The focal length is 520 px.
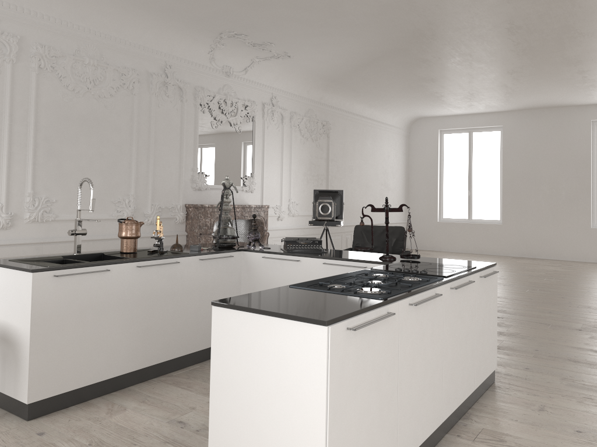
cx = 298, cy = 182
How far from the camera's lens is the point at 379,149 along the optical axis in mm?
13549

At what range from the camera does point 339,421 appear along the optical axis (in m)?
1.93

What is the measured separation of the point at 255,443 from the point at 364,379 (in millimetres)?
500

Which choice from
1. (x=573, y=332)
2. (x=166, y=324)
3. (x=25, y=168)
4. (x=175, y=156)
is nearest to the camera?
(x=166, y=324)

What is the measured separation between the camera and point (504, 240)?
13.5 meters

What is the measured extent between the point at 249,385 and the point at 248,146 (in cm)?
729

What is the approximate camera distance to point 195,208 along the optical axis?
7826mm

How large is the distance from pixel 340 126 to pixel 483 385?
8.71m

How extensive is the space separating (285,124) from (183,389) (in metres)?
7.04

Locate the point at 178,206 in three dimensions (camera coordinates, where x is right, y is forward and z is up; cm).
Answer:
(-182, 780, -37)

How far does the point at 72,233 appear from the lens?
3.83 m

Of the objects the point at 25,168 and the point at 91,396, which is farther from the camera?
the point at 25,168

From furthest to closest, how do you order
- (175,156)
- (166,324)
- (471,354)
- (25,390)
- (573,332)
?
1. (175,156)
2. (573,332)
3. (166,324)
4. (471,354)
5. (25,390)

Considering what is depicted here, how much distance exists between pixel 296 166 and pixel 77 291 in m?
7.34

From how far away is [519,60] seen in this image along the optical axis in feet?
29.1

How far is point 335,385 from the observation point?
1.91 m

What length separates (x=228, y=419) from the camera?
2.13 meters

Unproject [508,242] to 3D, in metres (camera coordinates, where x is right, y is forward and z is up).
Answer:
(5.50, 13.49, -1.58)

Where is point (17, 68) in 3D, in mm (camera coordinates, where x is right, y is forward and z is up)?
(-3188, 5853, 1290)

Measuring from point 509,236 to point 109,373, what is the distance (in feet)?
39.7

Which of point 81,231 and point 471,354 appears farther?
point 81,231

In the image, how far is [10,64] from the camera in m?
5.76

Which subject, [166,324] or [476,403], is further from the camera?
[166,324]
